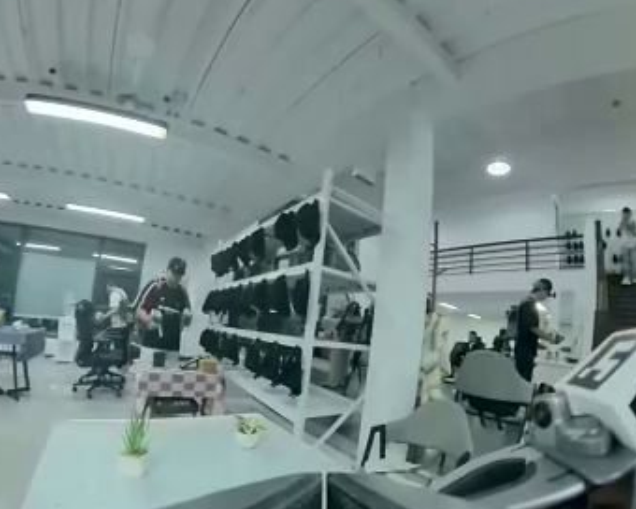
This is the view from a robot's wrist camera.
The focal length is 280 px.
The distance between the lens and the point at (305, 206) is 64.1 in.
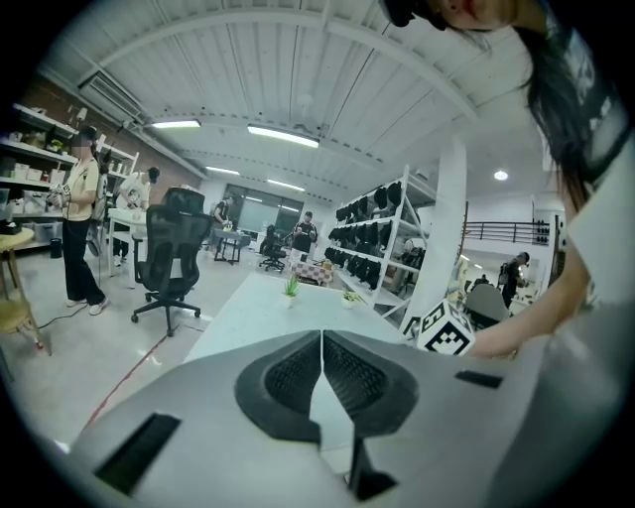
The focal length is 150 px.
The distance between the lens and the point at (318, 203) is 186.2 in.
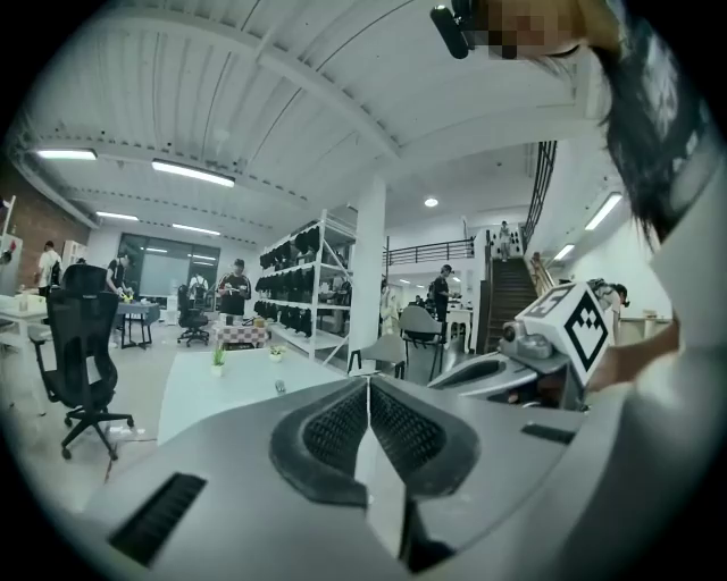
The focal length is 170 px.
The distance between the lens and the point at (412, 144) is 63.0 in.
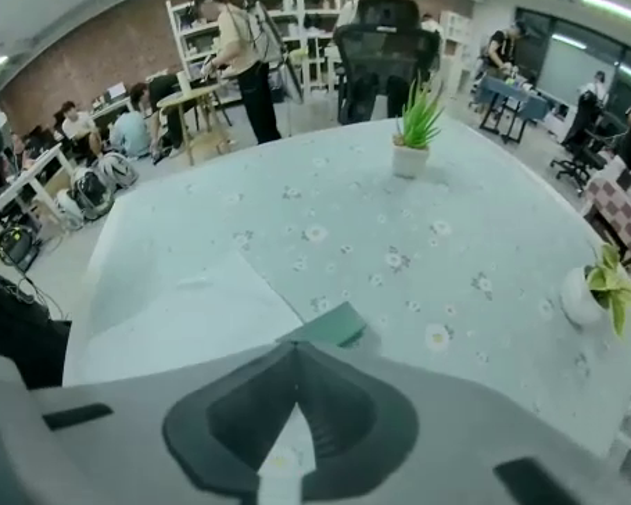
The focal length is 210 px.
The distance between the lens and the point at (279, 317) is 6.7 in.
